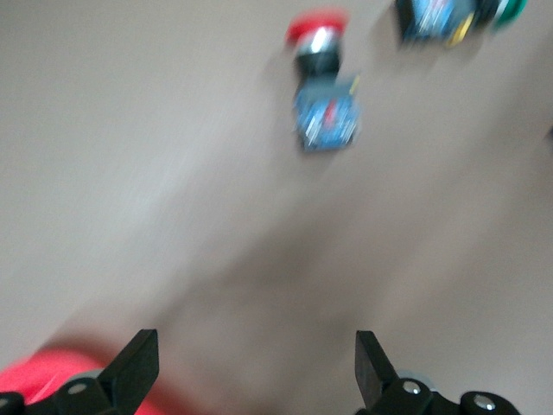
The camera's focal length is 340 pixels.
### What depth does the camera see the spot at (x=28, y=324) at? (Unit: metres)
~0.208 m

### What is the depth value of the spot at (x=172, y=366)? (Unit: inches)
~8.8 in

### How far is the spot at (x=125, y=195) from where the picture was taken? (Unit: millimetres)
~213 mm

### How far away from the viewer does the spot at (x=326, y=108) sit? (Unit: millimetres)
~208 mm

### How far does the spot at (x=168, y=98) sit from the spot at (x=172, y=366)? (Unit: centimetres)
~17.7 cm

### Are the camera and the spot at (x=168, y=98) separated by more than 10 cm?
Yes

